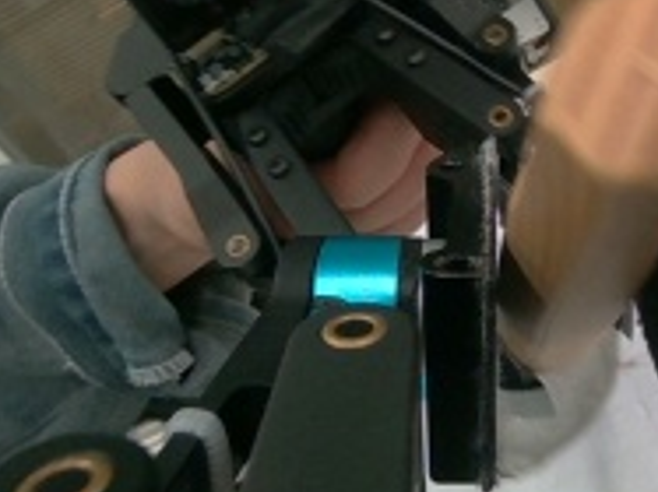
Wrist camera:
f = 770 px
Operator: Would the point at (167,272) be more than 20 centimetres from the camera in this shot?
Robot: yes
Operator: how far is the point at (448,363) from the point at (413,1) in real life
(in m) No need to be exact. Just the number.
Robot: 0.12
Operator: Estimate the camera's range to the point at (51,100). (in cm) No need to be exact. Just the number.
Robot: 260
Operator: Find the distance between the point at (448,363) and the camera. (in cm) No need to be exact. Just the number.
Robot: 8
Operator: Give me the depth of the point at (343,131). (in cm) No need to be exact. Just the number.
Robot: 21
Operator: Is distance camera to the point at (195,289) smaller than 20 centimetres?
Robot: no
